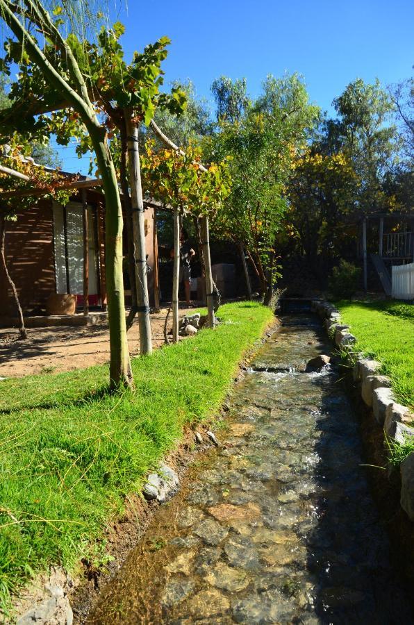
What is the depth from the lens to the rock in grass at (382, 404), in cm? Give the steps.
Edge pixels: (384, 387), (381, 424)
True span parallel to the image plane ≈ 31.3 cm
Span in pixels = √((384 − 381)² + (424 − 387)²) = 37 px
Focal length ≈ 420 px
Depth = focal length × true span ÷ span in pixels = 420 × 31.3 ÷ 37 = 355.3 cm
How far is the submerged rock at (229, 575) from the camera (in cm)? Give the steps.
Edge pixels: (208, 571), (247, 586)
True span parallel to the image plane ≈ 22.0 cm
Span in pixels = √((247 − 208)² + (586 − 571)²) = 42 px
Depth = focal length × true span ÷ span in pixels = 420 × 22.0 ÷ 42 = 220.0 cm
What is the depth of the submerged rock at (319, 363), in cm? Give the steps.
Edge pixels: (305, 369), (330, 357)
True span parallel to the image plane ≈ 41.3 cm
Span in pixels = √((330 − 305)² + (369 − 357)²) = 28 px
Depth = focal length × true span ÷ span in pixels = 420 × 41.3 ÷ 28 = 619.5 cm
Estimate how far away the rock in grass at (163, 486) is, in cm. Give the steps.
Edge pixels: (145, 498), (175, 471)
True span parallel to the image plane ≈ 27.9 cm
Span in pixels = √((175 − 145)² + (498 − 471)²) = 40 px
Depth = focal length × true span ÷ span in pixels = 420 × 27.9 ÷ 40 = 292.9 cm
